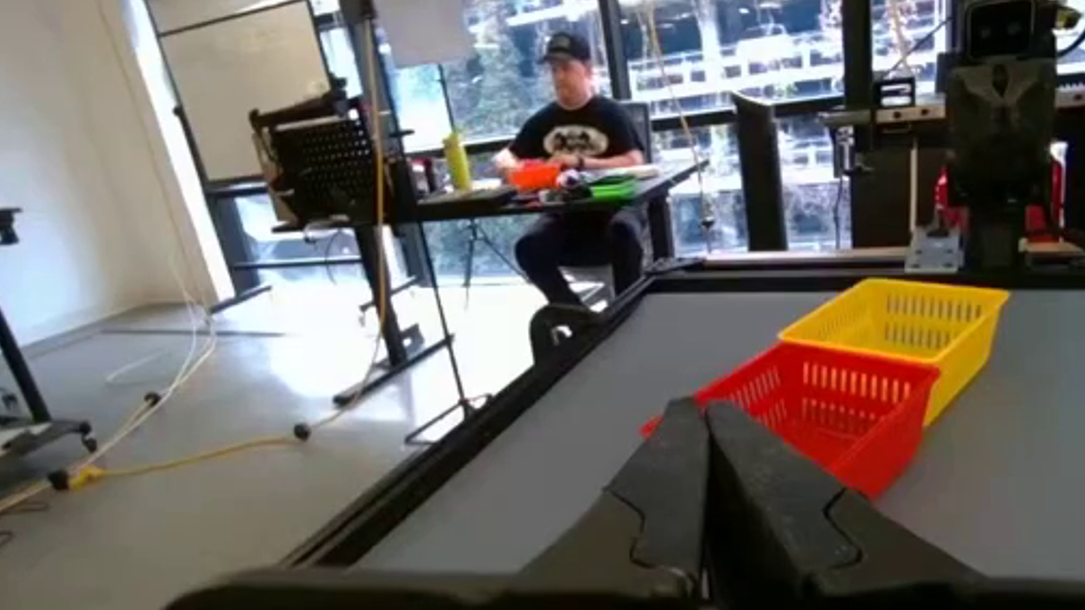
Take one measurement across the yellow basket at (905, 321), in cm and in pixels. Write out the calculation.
Physical span ≈ 12.2 cm
Edge pixels: (849, 289), (980, 367)
Span in pixels = √((980 − 849)² + (367 − 289)²) = 152 px
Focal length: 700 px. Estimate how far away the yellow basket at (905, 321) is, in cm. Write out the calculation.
Distance from the camera = focal length × physical span / span in pixels = 700 × 12.2 / 152 = 56.2 cm
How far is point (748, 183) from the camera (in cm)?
227.6
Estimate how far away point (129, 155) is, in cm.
389.4
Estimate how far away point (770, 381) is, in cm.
47.9
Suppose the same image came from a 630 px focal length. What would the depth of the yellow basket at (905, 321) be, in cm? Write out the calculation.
Distance from the camera = focal length × physical span / span in pixels = 630 × 12.2 / 152 = 50.6 cm
